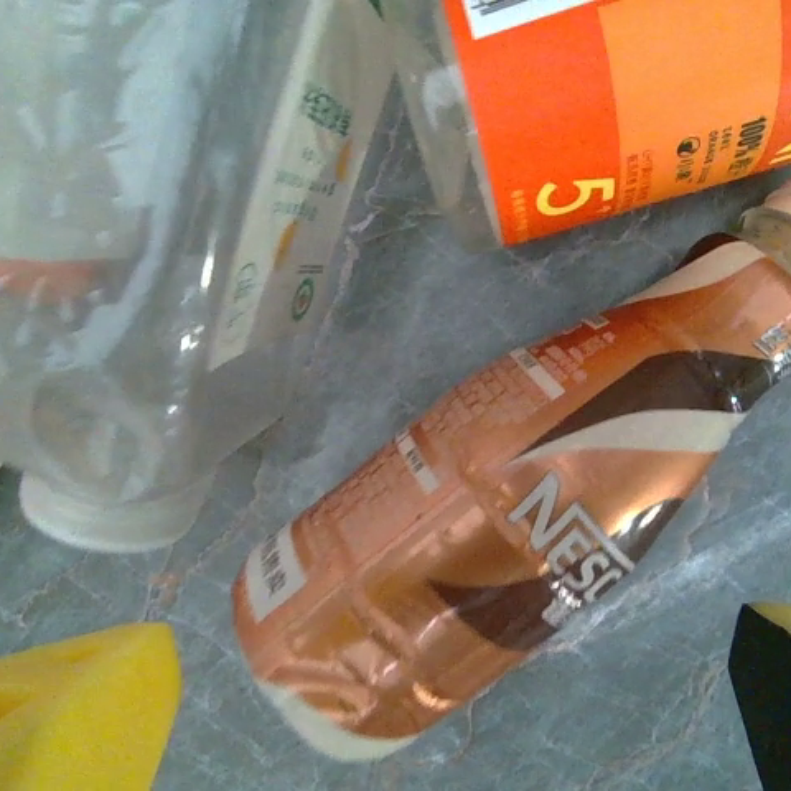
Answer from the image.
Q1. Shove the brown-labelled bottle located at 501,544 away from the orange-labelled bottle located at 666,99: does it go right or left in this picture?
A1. left

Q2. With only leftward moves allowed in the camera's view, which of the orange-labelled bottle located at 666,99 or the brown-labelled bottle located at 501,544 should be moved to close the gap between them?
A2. the orange-labelled bottle

